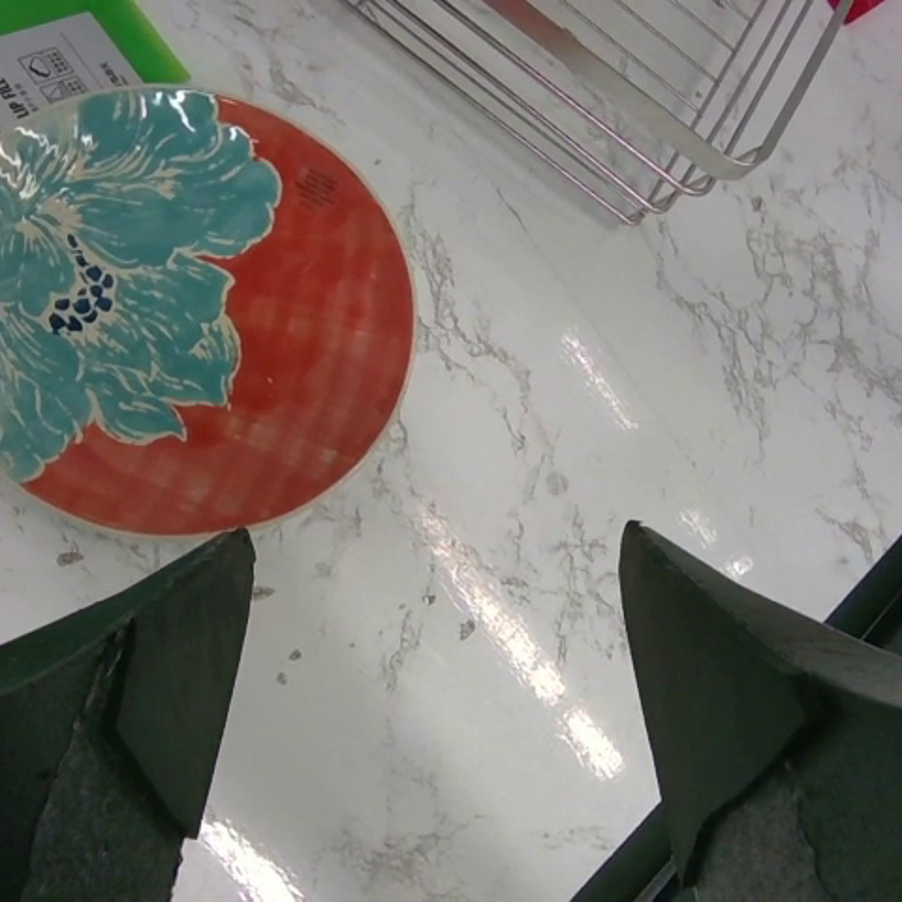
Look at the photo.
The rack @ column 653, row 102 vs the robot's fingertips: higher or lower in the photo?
higher

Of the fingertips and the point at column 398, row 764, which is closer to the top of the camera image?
the fingertips

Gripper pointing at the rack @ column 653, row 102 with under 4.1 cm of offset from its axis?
nope

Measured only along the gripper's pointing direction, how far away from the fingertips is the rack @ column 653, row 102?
250 mm

